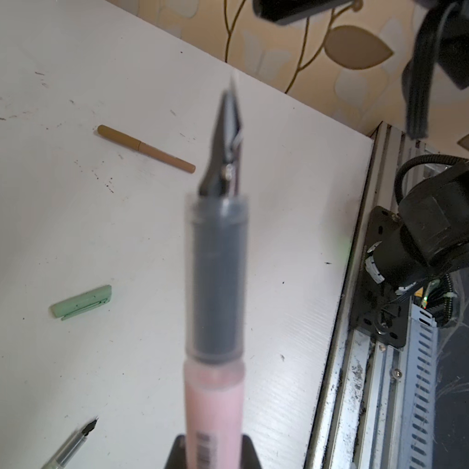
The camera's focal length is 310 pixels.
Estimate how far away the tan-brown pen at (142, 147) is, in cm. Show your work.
Real span ~ 14.0 cm
Opposite edges: (96, 128), (195, 169)
Apparent span = sqrt((195 - 96)**2 + (169 - 128)**2) = 107 px
Depth = focal length * real span / apparent span = 310 * 14.0 / 107 = 40.6 cm
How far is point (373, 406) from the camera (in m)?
0.34
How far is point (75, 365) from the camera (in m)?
0.30
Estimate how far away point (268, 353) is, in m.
0.34
